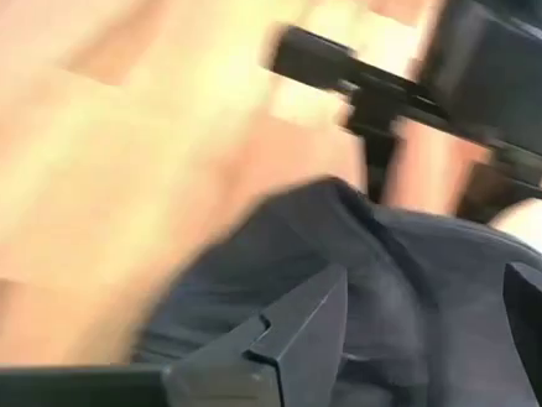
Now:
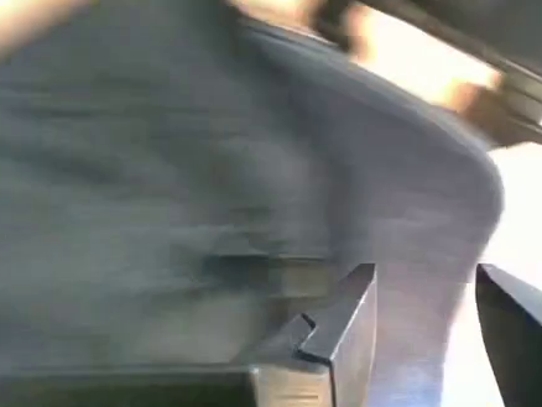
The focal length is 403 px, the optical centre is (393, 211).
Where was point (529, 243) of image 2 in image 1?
out of view
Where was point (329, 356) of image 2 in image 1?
on the gripper
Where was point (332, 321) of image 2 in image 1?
on the gripper
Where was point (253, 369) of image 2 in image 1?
on the gripper
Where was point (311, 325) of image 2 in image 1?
on the gripper
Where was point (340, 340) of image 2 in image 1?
on the gripper
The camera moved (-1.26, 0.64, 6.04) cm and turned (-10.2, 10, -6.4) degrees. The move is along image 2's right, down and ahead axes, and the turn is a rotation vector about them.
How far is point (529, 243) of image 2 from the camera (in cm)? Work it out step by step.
In image 1: out of view, so can't triangulate
Depth by eye ≈ 24.3 cm
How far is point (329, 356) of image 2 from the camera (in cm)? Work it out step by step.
In image 1: it moves with the camera, so can't triangulate
Depth by eye ≈ 5.8 cm
